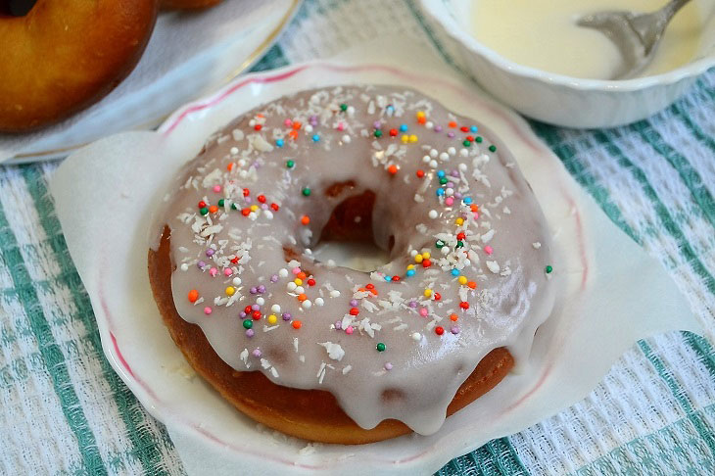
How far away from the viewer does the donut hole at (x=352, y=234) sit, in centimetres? 30.2
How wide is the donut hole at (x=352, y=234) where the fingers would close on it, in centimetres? 2.2
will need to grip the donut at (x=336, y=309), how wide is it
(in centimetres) 9.0
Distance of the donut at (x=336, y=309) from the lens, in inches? 10.4
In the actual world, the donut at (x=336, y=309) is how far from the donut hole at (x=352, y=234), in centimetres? 4.0
